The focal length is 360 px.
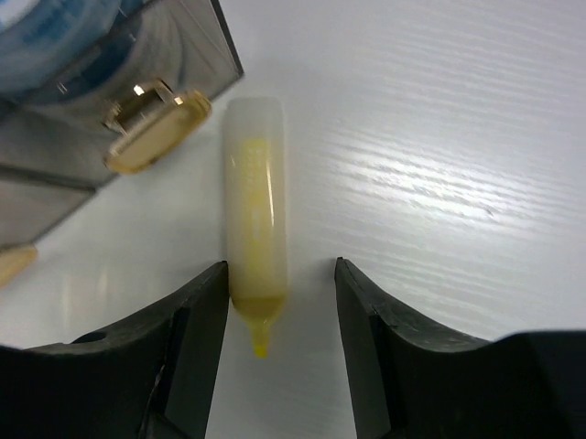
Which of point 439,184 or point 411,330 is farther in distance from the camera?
point 439,184

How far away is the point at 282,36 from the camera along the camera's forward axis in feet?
0.51

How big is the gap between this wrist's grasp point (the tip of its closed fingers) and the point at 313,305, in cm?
2.1

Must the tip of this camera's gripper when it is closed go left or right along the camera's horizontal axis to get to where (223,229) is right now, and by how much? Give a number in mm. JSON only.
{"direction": "left", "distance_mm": 25}

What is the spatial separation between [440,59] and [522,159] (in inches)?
2.17

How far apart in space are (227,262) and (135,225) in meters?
0.04

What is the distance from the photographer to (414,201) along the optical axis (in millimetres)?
153

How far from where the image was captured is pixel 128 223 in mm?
154

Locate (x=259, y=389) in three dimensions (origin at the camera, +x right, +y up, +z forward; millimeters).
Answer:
(-15, -71, 153)

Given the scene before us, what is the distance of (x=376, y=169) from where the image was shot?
153mm

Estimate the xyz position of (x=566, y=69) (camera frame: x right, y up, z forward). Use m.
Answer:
(0.117, 0.066, 0.153)

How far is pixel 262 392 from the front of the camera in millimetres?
153

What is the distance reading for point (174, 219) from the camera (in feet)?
0.50

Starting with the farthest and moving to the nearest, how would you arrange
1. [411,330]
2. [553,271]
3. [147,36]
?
[553,271] → [147,36] → [411,330]

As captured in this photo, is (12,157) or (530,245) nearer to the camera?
(12,157)

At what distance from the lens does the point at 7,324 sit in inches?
6.05

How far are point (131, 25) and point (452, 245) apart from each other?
139 mm

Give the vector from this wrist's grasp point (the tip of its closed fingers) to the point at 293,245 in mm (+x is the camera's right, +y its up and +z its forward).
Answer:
(5, 9, 4)

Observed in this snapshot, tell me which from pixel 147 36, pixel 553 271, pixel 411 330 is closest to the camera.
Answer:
pixel 411 330

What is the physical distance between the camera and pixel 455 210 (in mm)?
153

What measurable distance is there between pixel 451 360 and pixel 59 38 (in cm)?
11.0

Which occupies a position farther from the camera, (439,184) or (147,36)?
(439,184)

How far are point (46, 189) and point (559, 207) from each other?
0.667 ft

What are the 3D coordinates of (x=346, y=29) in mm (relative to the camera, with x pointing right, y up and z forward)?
(22, 83, 154)

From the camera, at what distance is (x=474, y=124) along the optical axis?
0.503 ft

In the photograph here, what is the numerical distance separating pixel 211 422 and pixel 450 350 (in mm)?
88

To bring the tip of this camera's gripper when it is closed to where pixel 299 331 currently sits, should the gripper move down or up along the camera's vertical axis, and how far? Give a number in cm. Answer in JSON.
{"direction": "down", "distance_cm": 2.7}
